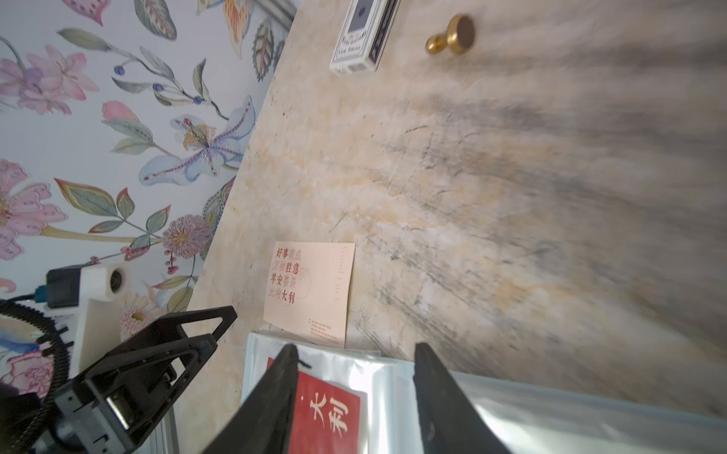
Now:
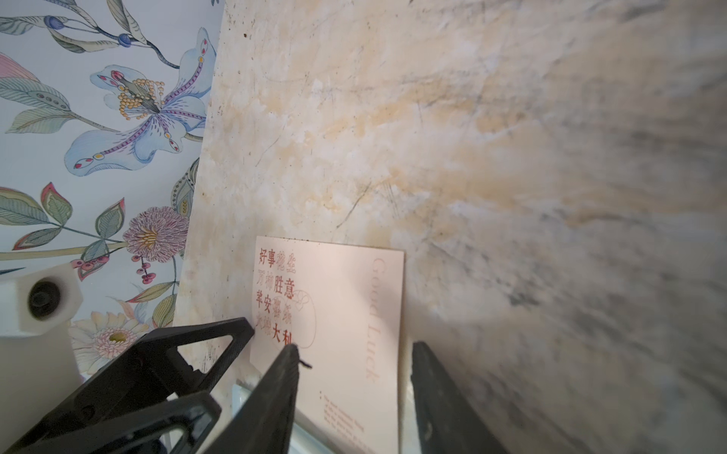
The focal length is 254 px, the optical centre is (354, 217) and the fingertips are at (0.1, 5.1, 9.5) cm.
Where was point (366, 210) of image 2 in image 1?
[344, 224]
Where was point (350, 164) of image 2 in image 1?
[339, 201]
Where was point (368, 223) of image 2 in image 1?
[344, 230]
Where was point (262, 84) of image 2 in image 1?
[292, 147]
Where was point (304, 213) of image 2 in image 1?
[311, 224]
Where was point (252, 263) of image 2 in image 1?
[271, 256]
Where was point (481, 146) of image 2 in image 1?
[388, 201]
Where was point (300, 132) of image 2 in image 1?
[314, 181]
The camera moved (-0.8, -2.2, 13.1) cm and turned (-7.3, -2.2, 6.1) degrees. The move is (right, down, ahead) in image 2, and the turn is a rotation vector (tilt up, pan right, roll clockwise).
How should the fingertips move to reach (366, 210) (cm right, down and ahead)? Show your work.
In image 1: (344, 224)
Lens distortion: small
With the camera's turn undone = (344, 224) rotated by (7.3, 2.2, -6.1) degrees = (353, 192)
Disparity in y = 192 - 210 = -18 px
Pixels from centre = 192 - 217 = -25 px
Depth = (focal length × move down - pixels from centre × move ahead) / disparity = (254 × (-2.2) - (-25) × 13.1) / (-18) = (-558.8 - (-327.5)) / (-18) = -231.3 / (-18) = 12.9 cm
Right of the camera = (x - centre x) × depth / focal length = (366 - 354) × 12.9 / 254 = 0.6 cm
Down from the camera = (y - centre y) × depth / focal length = (210 - 217) × 12.9 / 254 = -0.4 cm
Offset = (right, down, depth) - fingertips = (0.6, -0.4, 12.9) - (0.1, 5.1, 9.5) = (0.5, -5.5, 3.4) cm
Is that point where the fingertips would close? no
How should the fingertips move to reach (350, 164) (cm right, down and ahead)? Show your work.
In image 1: (339, 201)
Lens distortion: small
With the camera's turn undone = (339, 201) rotated by (7.3, 2.2, -6.1) degrees = (345, 169)
Disparity in x = 345 - 350 = -5 px, too small to triangulate
Estimated depth ≈ 13.2 cm
Right of the camera ≈ -0.2 cm
Down from the camera ≈ -2.6 cm
Offset = (right, down, depth) - fingertips = (-0.2, -2.6, 13.2) - (0.1, 5.1, 9.5) = (-0.3, -7.7, 3.7) cm
Is that point where the fingertips would close? no
